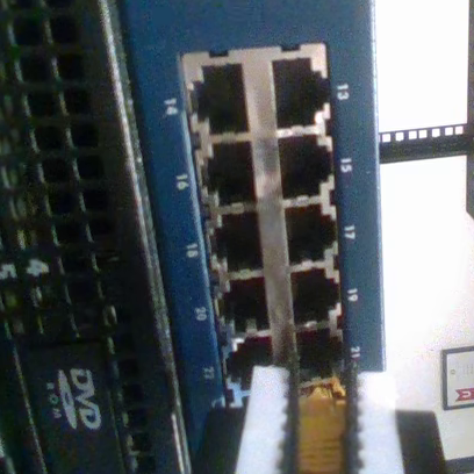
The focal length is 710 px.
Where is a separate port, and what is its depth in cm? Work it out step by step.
Position in the image: (311, 230)
Edges: (309, 207), (314, 259)
Apparent span = sqrt((314 - 309)**2 + (259 - 207)**2) = 52 px
True span ~ 1.1 cm
Distance from the camera = focal length * true span / apparent span = 710 * 1.1 / 52 = 15.0 cm
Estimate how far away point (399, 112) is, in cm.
266.3
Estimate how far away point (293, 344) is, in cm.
15.0
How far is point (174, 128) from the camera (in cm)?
12.9
